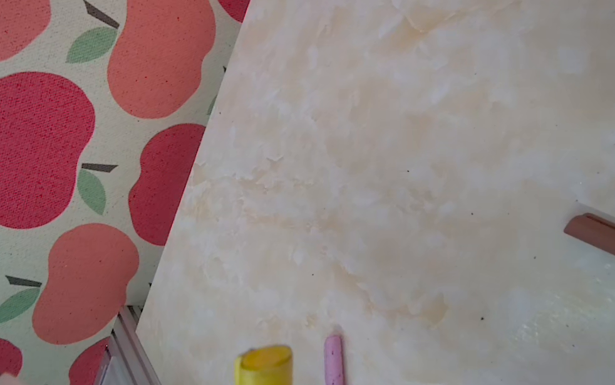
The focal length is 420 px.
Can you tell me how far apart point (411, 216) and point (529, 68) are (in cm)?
11.8

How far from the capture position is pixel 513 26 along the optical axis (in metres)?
0.296

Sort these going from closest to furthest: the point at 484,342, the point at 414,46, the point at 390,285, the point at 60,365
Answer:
the point at 484,342
the point at 390,285
the point at 414,46
the point at 60,365

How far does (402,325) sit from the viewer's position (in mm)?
312

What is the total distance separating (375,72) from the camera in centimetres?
37.0

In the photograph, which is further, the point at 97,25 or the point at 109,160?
the point at 109,160

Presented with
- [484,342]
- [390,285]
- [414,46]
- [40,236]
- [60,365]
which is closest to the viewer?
[484,342]

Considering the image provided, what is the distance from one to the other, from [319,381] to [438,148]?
0.198m

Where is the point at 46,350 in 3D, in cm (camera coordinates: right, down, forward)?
(-38.3, 21.6, 57.9)

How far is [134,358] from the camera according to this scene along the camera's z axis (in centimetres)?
57.0

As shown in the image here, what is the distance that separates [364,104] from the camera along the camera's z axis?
14.63 inches

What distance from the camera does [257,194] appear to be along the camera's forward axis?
45.2 centimetres

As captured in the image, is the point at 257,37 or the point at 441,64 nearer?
the point at 441,64

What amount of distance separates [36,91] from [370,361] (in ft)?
1.485

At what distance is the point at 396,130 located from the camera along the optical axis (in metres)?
0.345

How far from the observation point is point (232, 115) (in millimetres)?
513

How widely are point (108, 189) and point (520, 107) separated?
49.4 cm

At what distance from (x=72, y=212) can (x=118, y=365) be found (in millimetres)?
230

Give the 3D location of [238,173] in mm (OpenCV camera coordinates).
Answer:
(-82, -21, 481)

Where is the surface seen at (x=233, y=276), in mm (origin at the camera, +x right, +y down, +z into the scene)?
(-82, 85, 455)

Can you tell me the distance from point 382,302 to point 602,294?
0.440 ft

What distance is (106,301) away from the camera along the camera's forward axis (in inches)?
24.21

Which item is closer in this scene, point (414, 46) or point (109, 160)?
point (414, 46)
